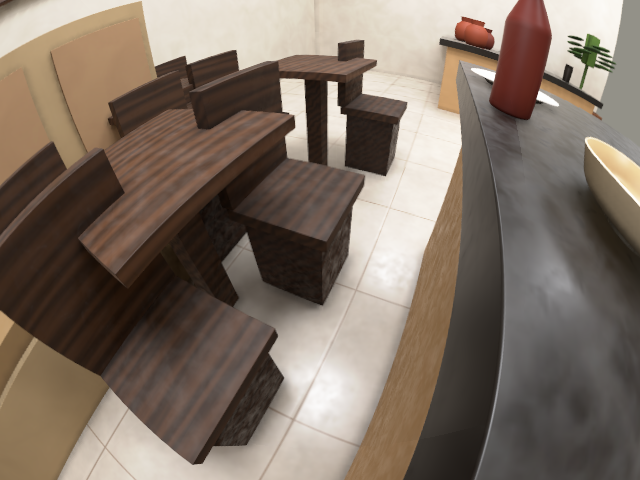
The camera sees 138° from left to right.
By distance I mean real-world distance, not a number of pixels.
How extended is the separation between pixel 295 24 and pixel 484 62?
304.6cm

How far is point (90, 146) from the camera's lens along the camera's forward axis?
2.909 feet

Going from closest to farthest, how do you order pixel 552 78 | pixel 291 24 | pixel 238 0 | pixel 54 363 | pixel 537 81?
pixel 537 81 < pixel 54 363 < pixel 552 78 < pixel 238 0 < pixel 291 24

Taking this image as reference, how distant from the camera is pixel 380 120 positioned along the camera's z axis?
1.422m

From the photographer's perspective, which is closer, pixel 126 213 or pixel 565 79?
pixel 126 213

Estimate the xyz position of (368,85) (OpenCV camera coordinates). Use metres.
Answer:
(0.708, -2.255, 3.374)

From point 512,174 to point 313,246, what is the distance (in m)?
0.629

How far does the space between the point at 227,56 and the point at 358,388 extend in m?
1.736

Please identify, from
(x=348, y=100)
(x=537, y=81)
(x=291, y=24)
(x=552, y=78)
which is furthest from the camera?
(x=291, y=24)

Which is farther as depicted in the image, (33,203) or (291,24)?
(291,24)

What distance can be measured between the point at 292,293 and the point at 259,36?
3.568 meters

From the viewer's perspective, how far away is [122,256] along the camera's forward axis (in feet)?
1.070

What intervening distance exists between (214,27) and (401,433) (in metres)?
3.535

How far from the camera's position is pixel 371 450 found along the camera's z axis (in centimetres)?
50.9

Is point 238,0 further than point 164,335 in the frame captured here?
Yes

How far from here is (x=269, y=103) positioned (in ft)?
2.629

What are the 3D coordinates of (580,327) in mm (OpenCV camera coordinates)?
(130, 44, 81)

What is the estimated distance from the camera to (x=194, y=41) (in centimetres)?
203.1

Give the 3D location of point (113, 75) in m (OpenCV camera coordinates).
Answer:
(-1.013, -0.807, 0.839)

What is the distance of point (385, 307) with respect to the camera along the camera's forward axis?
1.074 m

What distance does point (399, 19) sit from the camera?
324.7 cm

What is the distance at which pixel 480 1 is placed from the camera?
2395 mm

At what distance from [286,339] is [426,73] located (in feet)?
15.680
